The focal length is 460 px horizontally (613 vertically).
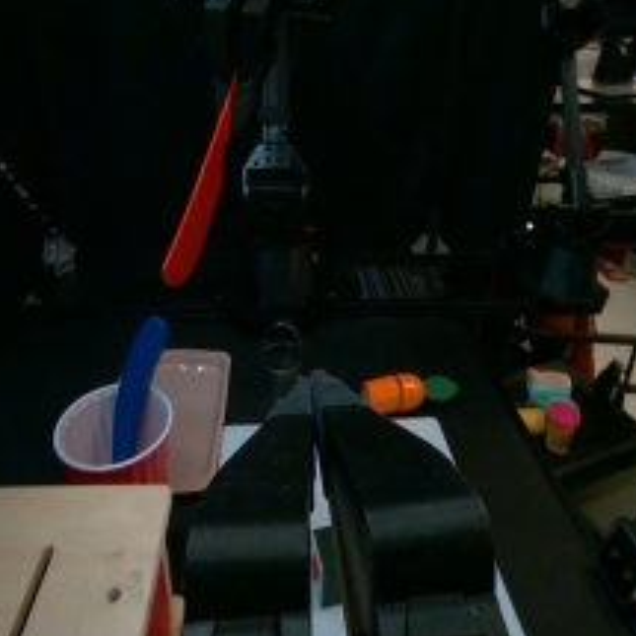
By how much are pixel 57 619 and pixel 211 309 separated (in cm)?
50.3

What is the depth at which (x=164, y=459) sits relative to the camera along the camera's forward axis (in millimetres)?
372

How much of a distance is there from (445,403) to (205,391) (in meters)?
0.308

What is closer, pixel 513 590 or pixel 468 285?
pixel 513 590

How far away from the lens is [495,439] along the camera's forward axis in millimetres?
542

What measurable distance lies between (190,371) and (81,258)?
401 millimetres

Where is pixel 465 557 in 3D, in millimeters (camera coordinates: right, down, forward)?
(20, 25, 63)

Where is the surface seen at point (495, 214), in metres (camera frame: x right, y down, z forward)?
(0.329, -0.144, 0.857)

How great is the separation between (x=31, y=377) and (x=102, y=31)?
432mm

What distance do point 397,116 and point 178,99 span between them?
1.252 feet

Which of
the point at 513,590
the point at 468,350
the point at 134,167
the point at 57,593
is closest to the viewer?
the point at 57,593

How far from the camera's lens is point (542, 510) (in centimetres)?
46.8

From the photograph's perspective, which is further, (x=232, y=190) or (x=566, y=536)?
(x=232, y=190)

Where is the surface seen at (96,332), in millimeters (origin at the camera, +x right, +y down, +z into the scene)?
(-345, 17, 695)

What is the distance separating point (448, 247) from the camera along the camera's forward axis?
2.961 feet

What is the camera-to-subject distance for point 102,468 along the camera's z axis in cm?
33.5

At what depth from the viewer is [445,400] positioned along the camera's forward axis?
1.905 feet

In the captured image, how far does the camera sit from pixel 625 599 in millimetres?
391

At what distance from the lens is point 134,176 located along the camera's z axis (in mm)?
820

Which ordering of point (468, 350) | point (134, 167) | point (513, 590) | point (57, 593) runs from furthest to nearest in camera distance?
point (134, 167) → point (468, 350) → point (513, 590) → point (57, 593)

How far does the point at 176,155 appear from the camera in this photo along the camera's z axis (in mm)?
810

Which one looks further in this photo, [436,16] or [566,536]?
[436,16]

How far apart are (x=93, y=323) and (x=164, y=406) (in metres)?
0.392
